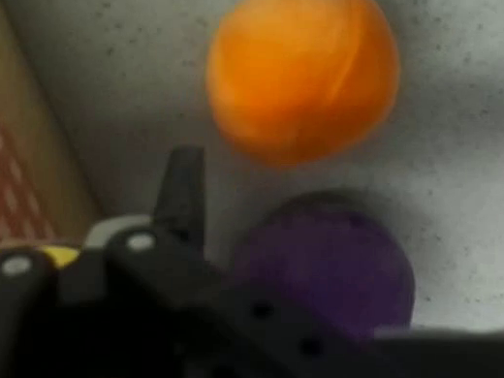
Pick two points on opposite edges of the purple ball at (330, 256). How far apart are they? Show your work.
Physical size: about 5.9 cm
Edge pixels: (259, 221), (415, 298)
Size in pixels = sqrt((415 - 259)^2 + (298 - 221)^2) = 174 px
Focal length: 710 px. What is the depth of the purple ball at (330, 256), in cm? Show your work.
Depth = focal length * physical size / size in pixels = 710 * 5.9 / 174 = 24.1 cm
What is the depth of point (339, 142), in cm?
19.9
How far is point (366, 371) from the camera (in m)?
0.079
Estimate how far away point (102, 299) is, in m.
0.112
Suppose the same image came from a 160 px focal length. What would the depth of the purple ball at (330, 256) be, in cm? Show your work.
Depth = focal length * physical size / size in pixels = 160 * 5.9 / 174 = 5.4 cm
